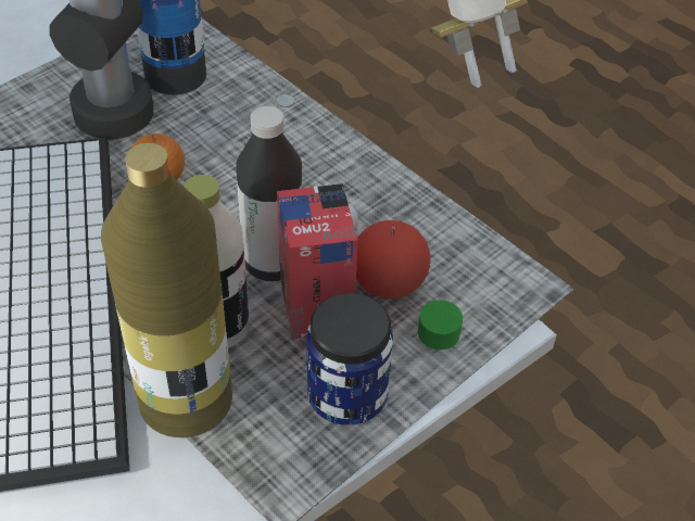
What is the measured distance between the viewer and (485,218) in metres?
2.009

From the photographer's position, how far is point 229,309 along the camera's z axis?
100.0 centimetres

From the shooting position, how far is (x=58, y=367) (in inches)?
39.40

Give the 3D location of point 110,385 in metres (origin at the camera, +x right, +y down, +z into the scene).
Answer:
(-0.221, 0.117, 0.990)

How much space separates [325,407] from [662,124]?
4.828 feet

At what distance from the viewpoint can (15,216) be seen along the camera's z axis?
1.126 metres

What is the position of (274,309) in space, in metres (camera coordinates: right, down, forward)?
(-0.074, 0.050, 1.073)

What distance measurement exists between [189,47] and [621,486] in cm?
94.5

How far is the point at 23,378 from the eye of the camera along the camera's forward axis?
3.254 feet

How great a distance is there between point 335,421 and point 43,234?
0.376 metres

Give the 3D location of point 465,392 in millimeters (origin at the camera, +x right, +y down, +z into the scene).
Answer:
(114, 127, 1015)

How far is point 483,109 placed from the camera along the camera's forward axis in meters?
2.219

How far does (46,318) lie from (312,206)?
0.288 meters

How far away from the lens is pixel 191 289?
0.826 metres

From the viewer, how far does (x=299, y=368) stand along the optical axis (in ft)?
3.368

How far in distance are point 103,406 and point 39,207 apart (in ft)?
0.889

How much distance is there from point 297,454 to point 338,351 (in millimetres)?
122

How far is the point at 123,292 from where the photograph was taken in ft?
2.719
